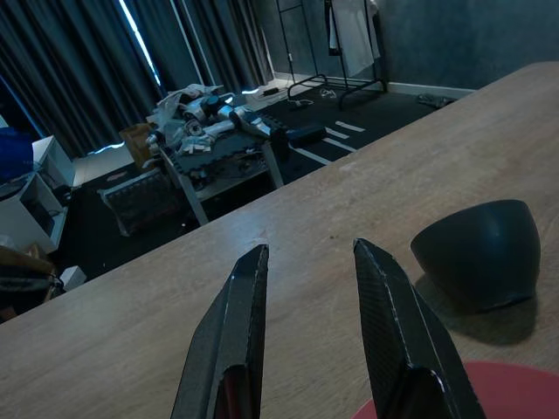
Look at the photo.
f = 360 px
Q1. Which of the surface at (x=347, y=388) and the surface at (x=140, y=313) is at the front, depth-wise?
A1. surface at (x=347, y=388)

Q2. I'd like the distance from the camera to the surface at (x=30, y=331). (Unit: centimetres) Leave out the unit.
A2. 43.7

Q3. Which of the surface at (x=311, y=372) and the surface at (x=381, y=320) is at the front, depth-wise?
A3. surface at (x=381, y=320)

Q4. how about the surface at (x=248, y=350), is it farther than 4.1 centimetres from the camera
Write 1 for yes and 0 for no.
A4. 1

Q5. Can you tell how far the surface at (x=484, y=216) is from the camera (centimetres)? Leave out the unit.
A5. 27.0

